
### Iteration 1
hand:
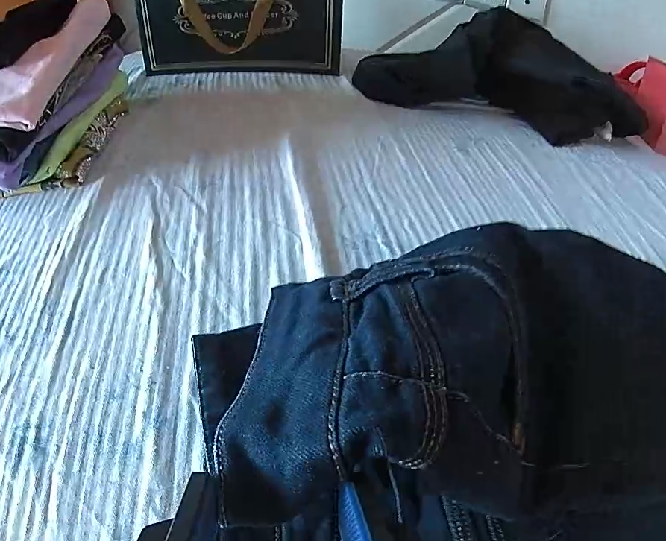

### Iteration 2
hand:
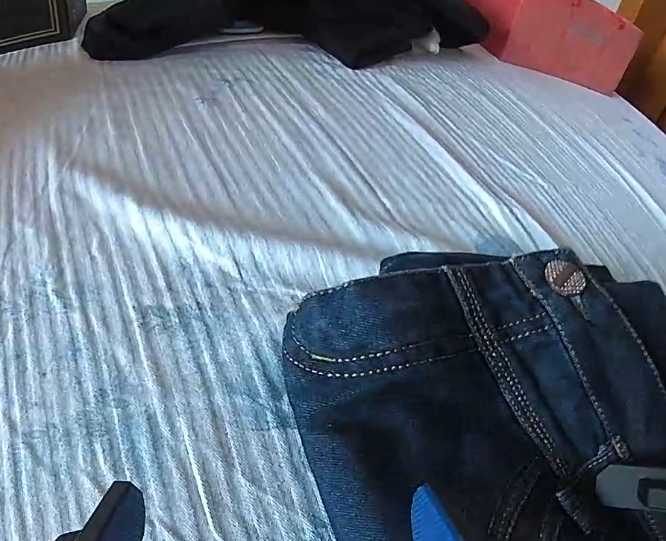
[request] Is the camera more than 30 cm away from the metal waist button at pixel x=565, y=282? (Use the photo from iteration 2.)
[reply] Nope.

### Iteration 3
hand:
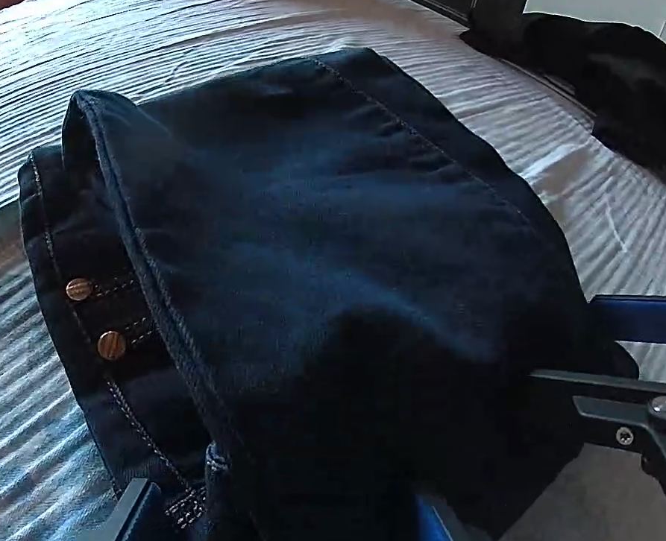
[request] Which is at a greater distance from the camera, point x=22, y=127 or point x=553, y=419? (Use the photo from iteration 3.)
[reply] Point x=22, y=127.
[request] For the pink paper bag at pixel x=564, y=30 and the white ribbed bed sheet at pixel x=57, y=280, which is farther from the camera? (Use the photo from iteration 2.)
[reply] The pink paper bag.

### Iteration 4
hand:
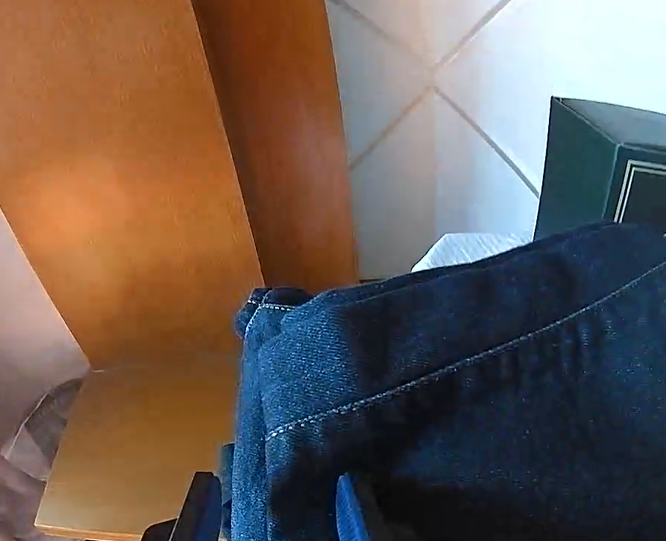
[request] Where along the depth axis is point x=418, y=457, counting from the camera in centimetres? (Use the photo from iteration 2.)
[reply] ~15.6 cm.
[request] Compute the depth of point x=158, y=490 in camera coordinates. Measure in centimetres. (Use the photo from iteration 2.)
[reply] ~14.9 cm.
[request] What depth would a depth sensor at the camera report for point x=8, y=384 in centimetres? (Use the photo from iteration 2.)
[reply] ~16.1 cm.
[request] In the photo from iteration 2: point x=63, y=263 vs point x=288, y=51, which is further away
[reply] Point x=288, y=51.
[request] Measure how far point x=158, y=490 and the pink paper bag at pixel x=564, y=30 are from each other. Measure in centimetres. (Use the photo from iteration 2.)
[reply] ~65.4 cm.
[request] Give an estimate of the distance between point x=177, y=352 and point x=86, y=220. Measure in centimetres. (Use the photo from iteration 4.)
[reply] ~23.6 cm.
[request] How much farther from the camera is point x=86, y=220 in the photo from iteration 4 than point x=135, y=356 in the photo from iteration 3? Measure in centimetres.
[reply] 36.8 cm.
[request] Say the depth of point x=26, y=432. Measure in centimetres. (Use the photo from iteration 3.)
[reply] ~12.4 cm.
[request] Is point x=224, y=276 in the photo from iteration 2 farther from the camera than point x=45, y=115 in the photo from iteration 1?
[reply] Nope.
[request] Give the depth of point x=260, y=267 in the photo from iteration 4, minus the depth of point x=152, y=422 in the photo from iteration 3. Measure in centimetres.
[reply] 46.2 cm.
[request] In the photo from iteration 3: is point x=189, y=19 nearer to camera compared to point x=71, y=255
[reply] Nope.
